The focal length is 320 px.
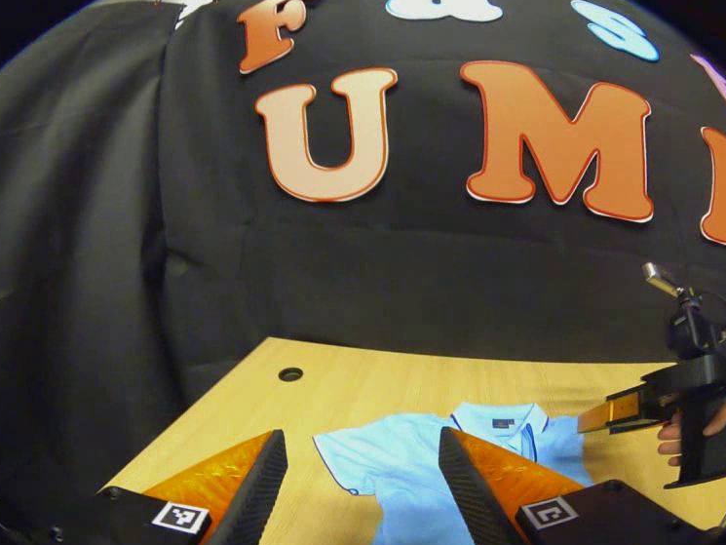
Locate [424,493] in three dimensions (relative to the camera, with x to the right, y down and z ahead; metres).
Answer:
(0.083, 0.319, 0.299)

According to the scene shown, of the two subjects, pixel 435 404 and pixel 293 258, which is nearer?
pixel 435 404

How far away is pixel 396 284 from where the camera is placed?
62.3 centimetres

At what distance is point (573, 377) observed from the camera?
1.689 ft

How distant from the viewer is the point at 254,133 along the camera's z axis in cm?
60.6

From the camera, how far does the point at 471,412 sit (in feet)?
1.486

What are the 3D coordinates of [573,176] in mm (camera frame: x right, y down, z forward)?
(377, -209, 446)

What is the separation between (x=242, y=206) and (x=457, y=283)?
507 mm

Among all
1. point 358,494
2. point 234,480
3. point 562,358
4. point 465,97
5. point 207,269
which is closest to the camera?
point 234,480

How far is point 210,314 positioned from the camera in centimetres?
72.3

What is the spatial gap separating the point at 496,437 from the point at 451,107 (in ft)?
2.091

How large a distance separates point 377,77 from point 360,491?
78.5 centimetres

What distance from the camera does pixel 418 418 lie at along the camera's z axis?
1.526 feet

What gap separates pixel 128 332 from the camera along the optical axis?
58.0 cm

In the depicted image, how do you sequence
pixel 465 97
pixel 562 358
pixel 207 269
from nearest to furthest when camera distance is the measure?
pixel 465 97
pixel 562 358
pixel 207 269

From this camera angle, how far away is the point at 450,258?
0.574 meters

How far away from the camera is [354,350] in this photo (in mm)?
701

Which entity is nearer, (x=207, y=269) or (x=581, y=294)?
(x=581, y=294)

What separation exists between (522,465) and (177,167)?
0.867 metres

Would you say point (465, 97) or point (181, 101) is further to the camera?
point (181, 101)

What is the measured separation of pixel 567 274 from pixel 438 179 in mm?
315

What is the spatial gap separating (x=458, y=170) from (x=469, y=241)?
15.0 centimetres

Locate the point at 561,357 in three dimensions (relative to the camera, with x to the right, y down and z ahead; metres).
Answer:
(0.441, 0.197, 0.561)
